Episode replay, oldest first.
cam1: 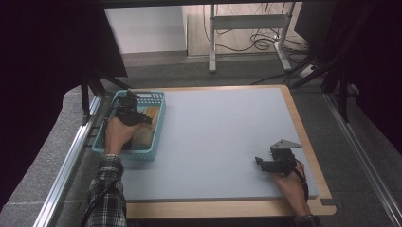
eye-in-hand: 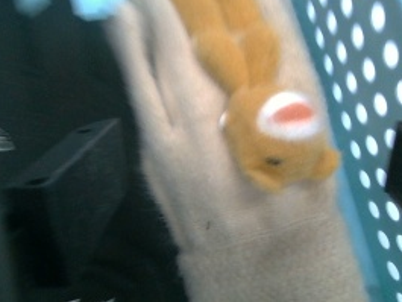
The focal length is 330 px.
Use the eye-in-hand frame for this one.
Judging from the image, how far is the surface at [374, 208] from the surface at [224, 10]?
11.6 cm
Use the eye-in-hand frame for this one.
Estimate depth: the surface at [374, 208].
15.1 cm
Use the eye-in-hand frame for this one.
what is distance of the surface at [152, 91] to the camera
13.8 cm
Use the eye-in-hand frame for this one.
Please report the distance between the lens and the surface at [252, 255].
11.2 cm
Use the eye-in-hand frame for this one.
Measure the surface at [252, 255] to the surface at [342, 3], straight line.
11.1 cm
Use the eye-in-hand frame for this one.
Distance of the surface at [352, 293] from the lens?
11.0 cm
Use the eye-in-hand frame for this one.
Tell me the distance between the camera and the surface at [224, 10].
14.1 cm
